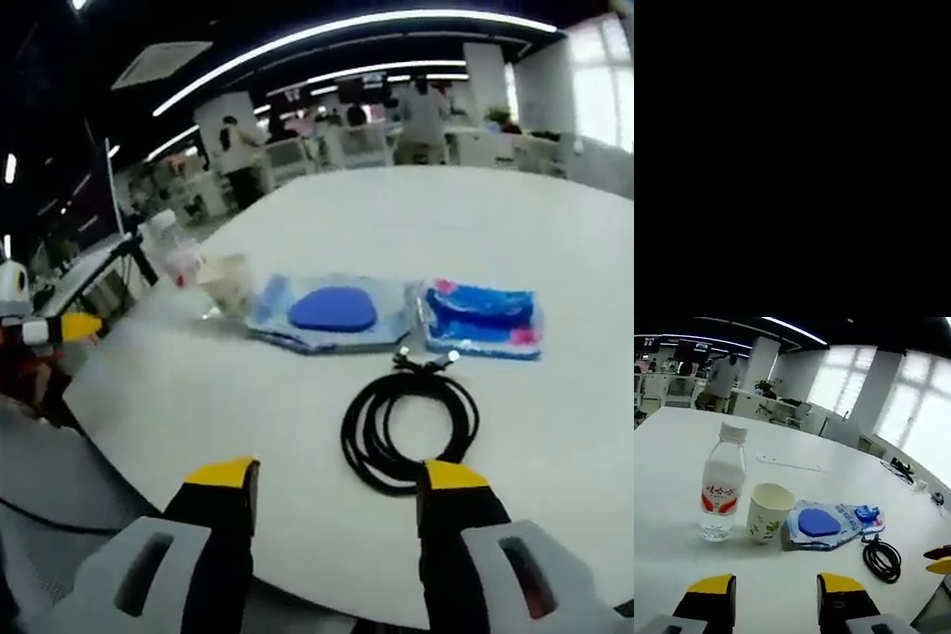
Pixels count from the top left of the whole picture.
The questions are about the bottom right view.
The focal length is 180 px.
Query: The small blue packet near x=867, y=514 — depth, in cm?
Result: It's roughly 46.6 cm from the lens.
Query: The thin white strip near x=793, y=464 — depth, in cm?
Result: It's roughly 64.6 cm from the lens.
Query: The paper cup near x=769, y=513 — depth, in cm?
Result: It's roughly 25.5 cm from the lens.
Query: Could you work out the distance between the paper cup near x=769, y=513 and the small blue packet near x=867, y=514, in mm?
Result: Around 337 mm, point to point.
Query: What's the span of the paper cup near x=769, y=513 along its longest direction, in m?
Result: Estimated 0.092 m.
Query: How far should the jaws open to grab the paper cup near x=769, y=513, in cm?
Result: 5.7 cm or so.
